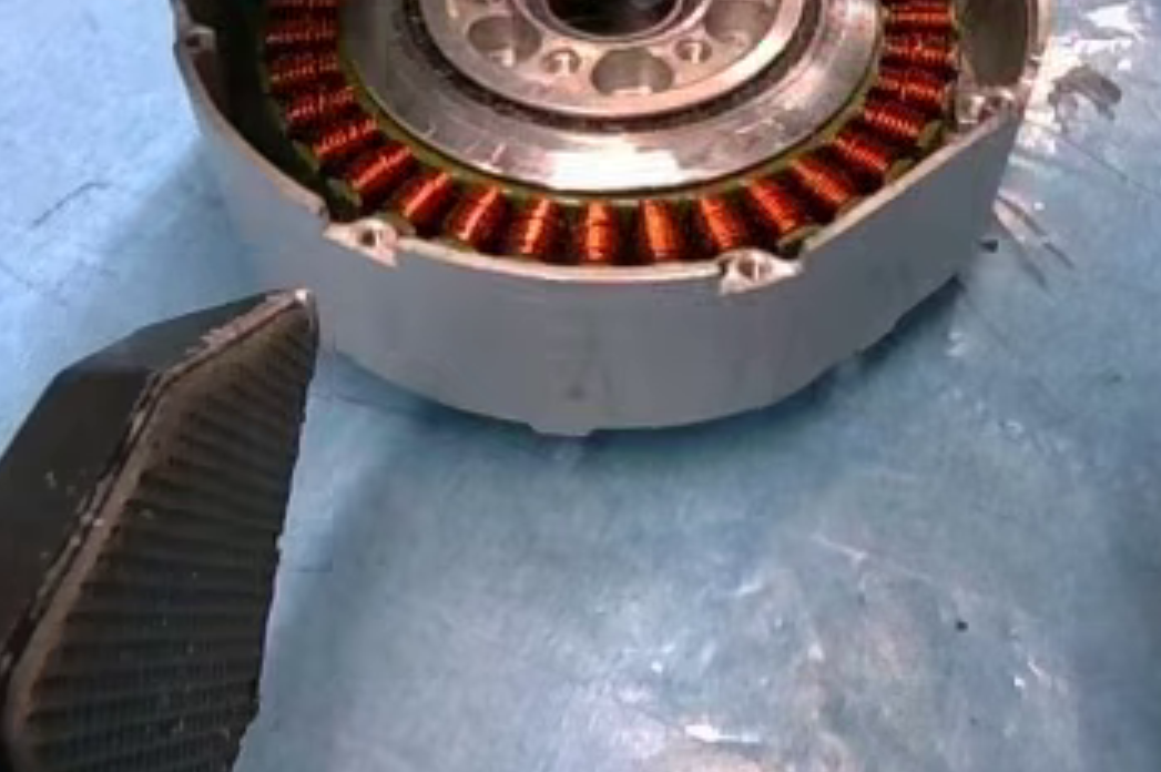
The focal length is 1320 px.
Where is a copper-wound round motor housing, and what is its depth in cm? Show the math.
Pixel: (610, 51)
Edges: (208, 143), (1046, 13)
Span in pixels = √((1046 - 208)² + (143 - 13)²) = 848 px
Actual span ≈ 8.7 cm
Distance = focal length × actual span / span in pixels = 1320 × 8.7 / 848 = 13.5 cm
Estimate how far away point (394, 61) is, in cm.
14.2
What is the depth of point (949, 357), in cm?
14.7
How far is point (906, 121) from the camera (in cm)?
13.7
